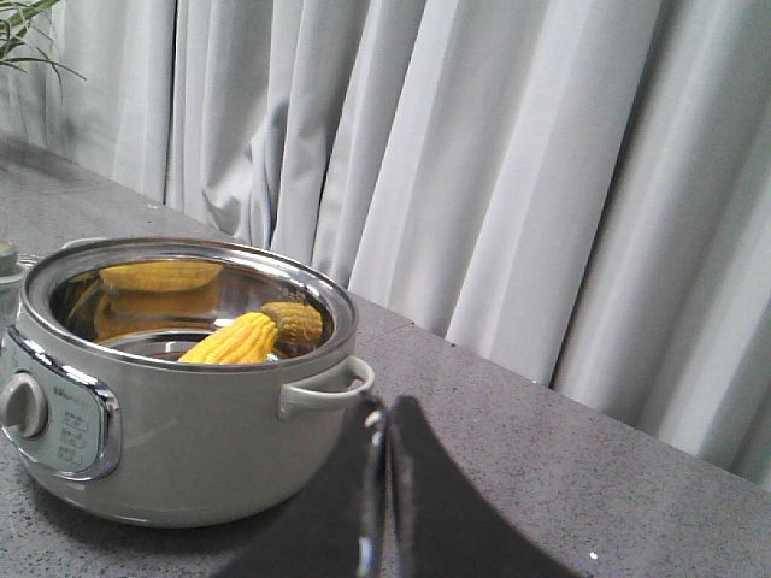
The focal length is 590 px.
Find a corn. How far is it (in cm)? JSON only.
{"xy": [153, 276], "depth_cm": 52.3}
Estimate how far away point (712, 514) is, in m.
0.554
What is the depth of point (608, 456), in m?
0.612
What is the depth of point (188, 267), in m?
0.539
